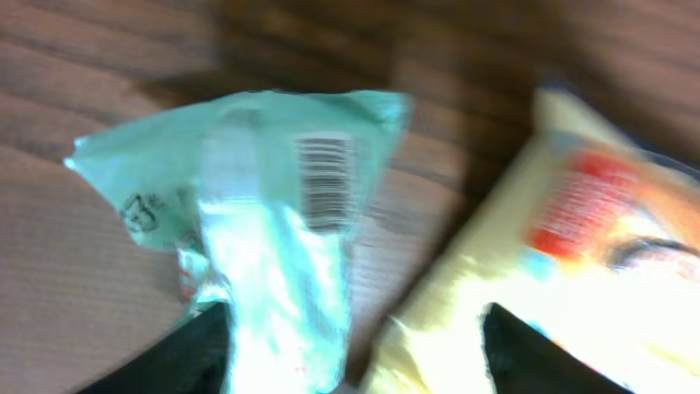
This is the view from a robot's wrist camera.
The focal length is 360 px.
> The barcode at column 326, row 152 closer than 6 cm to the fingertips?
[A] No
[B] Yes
B
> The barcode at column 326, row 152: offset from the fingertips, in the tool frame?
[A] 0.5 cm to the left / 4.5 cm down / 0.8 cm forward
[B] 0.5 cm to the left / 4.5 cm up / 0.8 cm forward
B
